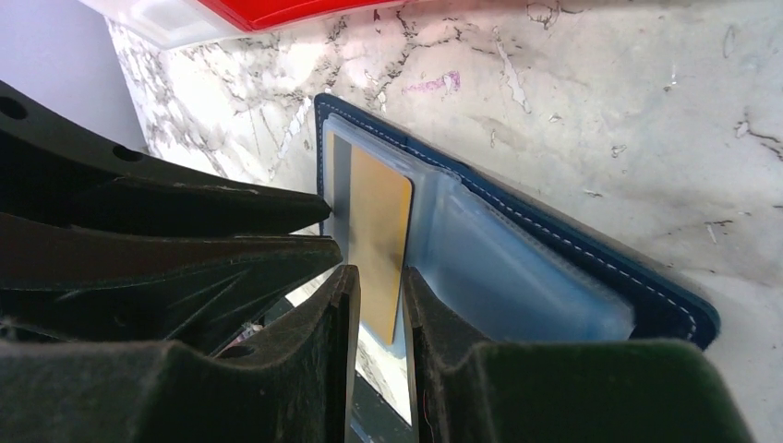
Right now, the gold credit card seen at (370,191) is 3.2 cm from the gripper tips.
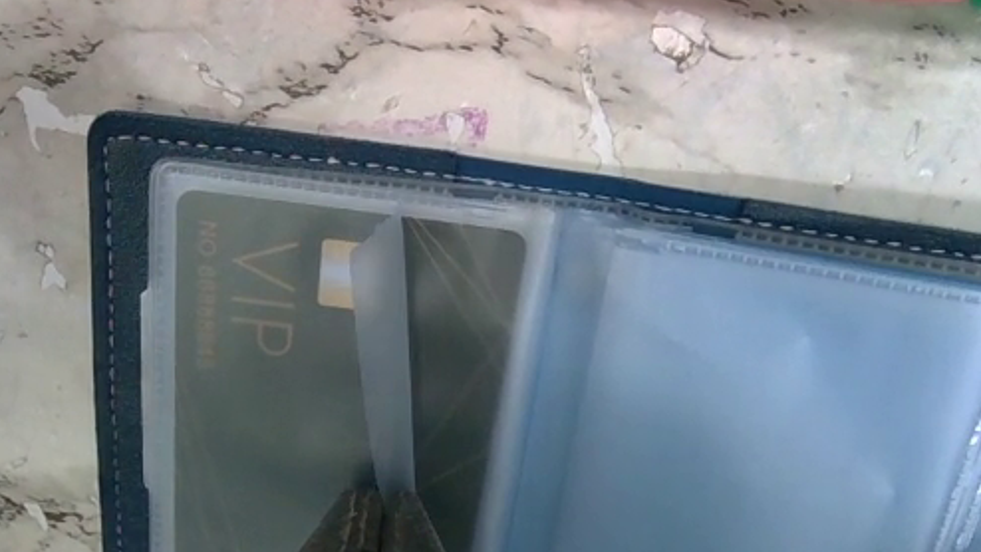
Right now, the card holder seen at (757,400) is 6.4 cm from the gripper tips.
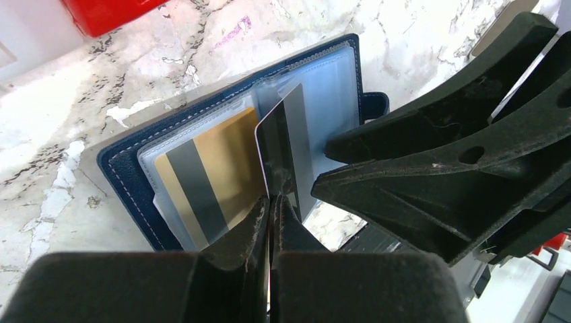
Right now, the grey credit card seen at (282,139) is 3.3 cm from the gripper tips.
